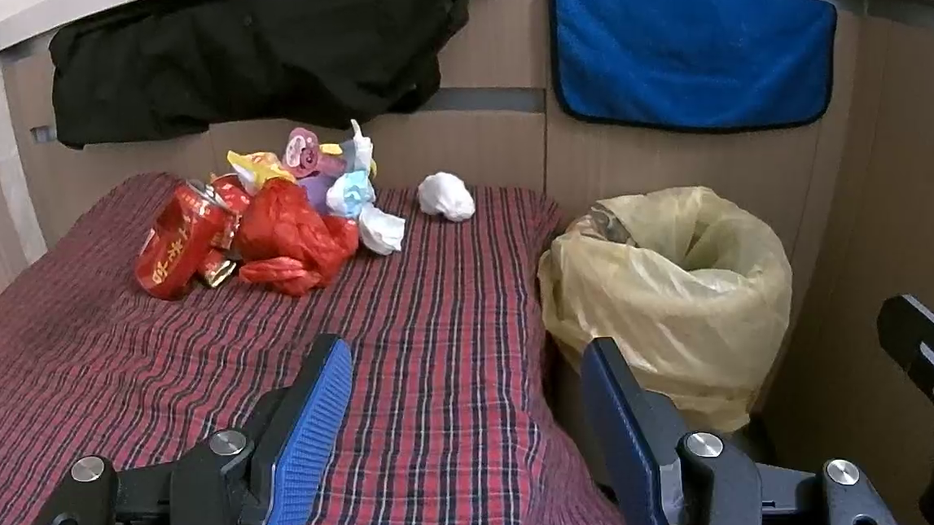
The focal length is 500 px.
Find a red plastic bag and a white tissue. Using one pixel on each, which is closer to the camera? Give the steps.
Red plastic bag: pixel (292, 248), depth ≈ 39.9 cm
White tissue: pixel (442, 194), depth ≈ 52.4 cm
Comparison: 39.9 < 52.4
Closer to the camera: red plastic bag
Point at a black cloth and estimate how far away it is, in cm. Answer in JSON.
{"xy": [333, 43], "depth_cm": 51.1}
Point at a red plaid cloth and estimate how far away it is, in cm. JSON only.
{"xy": [460, 524], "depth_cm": 22.0}
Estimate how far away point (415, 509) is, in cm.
22.8
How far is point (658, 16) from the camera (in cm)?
48.8
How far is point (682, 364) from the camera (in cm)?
38.3
